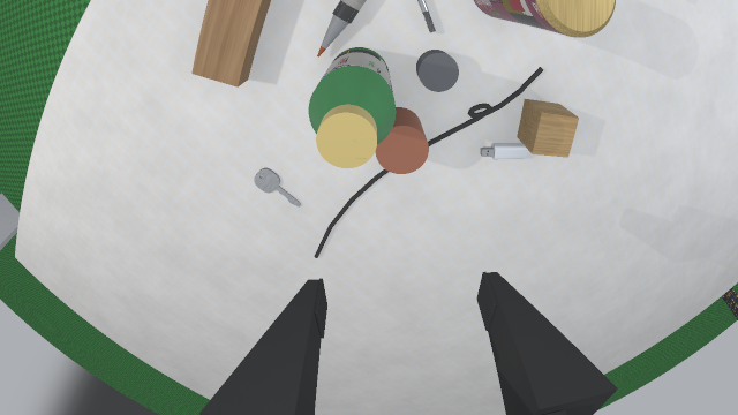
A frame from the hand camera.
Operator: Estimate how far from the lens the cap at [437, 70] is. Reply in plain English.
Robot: 266 mm from the camera.
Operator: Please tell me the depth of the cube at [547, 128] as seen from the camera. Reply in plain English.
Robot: It's 269 mm away.
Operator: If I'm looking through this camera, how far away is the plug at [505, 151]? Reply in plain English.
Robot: Its depth is about 312 mm.
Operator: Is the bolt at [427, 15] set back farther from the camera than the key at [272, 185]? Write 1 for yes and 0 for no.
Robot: 0
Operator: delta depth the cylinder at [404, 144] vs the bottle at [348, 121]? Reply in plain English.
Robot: 112 mm more distance.
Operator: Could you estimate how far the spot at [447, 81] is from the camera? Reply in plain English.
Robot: Depth: 270 mm.
